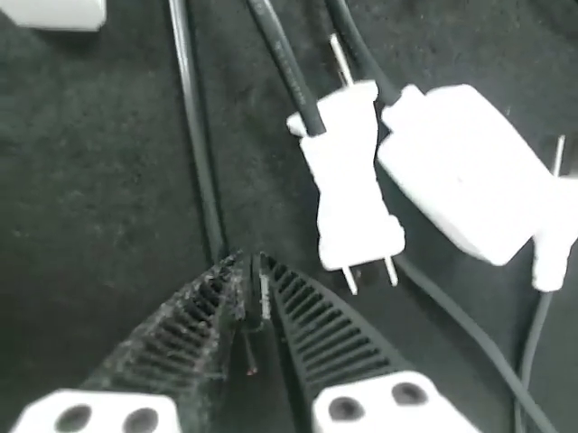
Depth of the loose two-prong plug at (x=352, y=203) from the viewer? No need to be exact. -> About 5 inches.
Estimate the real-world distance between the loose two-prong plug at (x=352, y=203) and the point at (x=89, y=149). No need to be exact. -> It comes to 3 inches.
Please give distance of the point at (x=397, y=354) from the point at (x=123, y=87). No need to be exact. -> Somewhere around 4 inches.
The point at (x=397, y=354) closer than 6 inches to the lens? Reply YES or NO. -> YES.
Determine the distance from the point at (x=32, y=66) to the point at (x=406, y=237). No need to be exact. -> It comes to 5 inches.
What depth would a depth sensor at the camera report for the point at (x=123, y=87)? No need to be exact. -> Its depth is about 4 inches.
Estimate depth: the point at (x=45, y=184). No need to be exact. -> Depth: 4 inches.
